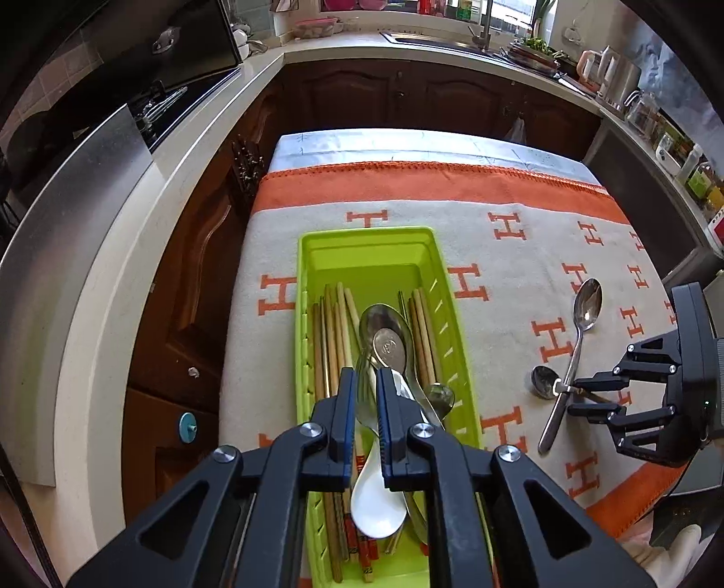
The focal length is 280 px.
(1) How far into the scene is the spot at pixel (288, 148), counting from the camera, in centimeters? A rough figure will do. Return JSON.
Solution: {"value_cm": 38}
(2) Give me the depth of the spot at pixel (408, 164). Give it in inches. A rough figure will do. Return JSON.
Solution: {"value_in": 14}
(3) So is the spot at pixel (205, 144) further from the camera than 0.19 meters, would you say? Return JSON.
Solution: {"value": true}
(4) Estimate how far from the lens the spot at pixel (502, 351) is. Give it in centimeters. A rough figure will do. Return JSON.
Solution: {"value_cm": 23}
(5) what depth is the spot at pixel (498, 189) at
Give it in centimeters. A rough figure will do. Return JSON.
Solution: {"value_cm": 33}
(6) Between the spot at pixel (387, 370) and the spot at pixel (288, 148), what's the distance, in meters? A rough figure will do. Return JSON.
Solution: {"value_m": 0.41}
